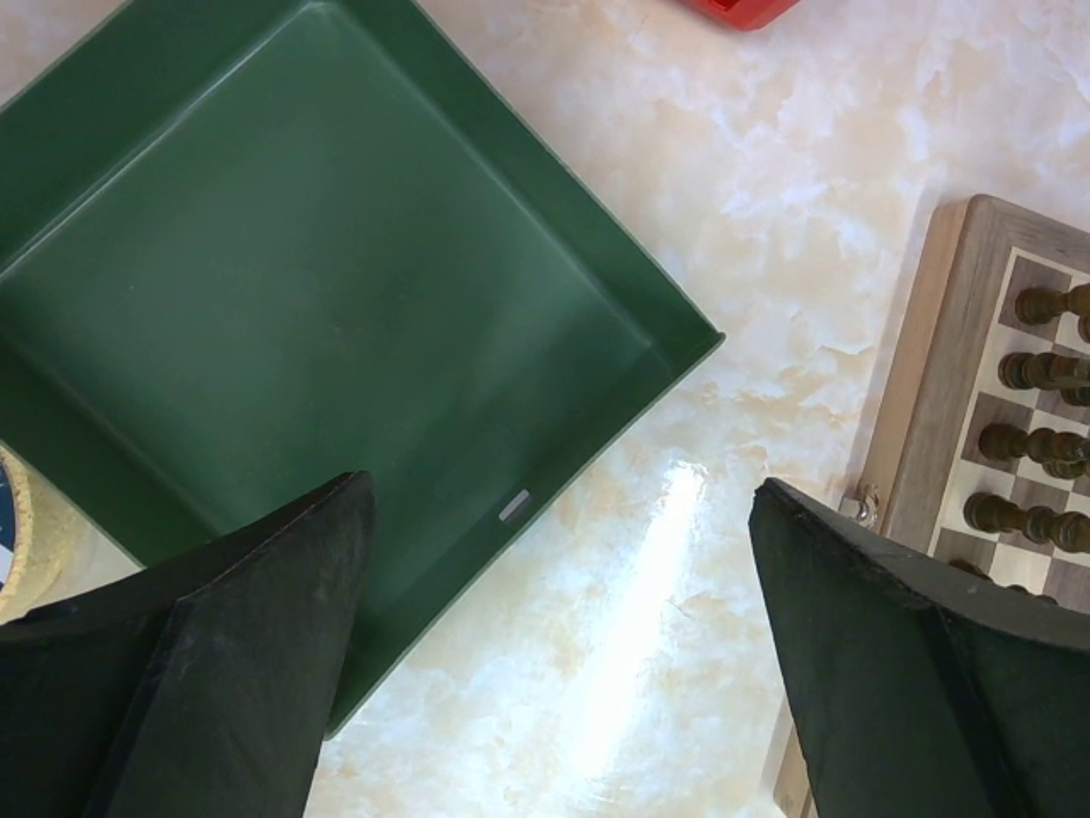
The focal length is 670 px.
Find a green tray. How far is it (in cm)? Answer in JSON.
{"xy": [297, 259], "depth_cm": 25.7}
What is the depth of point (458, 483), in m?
0.272
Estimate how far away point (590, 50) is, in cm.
27.5
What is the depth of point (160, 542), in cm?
21.6
